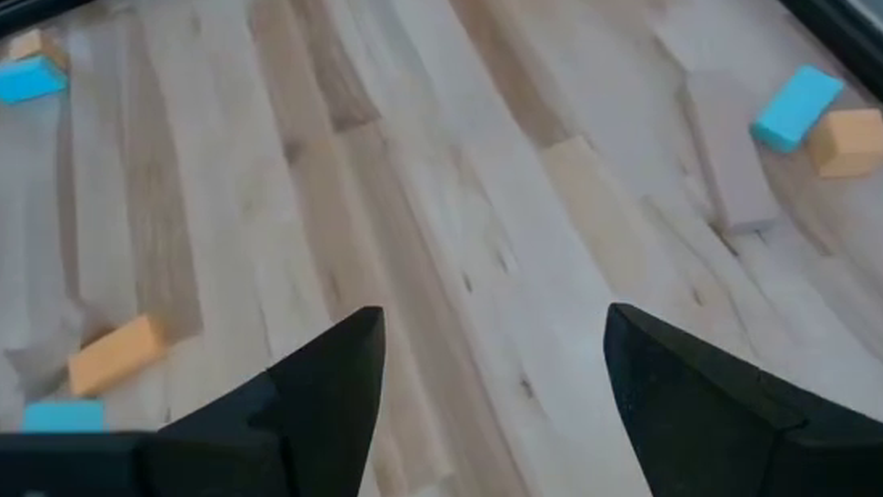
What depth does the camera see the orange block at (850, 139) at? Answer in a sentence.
The distance from the camera to the orange block at (850, 139) is 315 mm.
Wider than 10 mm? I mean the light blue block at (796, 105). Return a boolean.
True
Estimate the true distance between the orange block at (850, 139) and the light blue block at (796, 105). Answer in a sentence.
The segment joining the orange block at (850, 139) and the light blue block at (796, 105) has a length of 44 mm.
